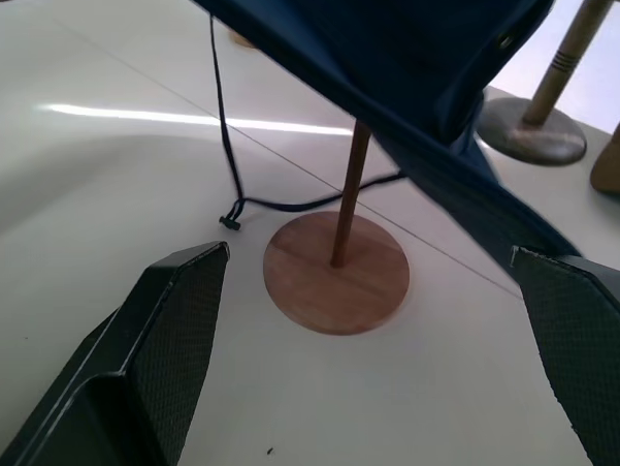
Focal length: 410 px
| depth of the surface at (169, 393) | 6.9 cm. |
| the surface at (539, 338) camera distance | 9.1 cm. |
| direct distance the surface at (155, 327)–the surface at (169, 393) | 1.3 cm. |
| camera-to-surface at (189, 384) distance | 7.7 cm. |
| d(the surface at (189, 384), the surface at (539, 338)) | 7.6 cm. |
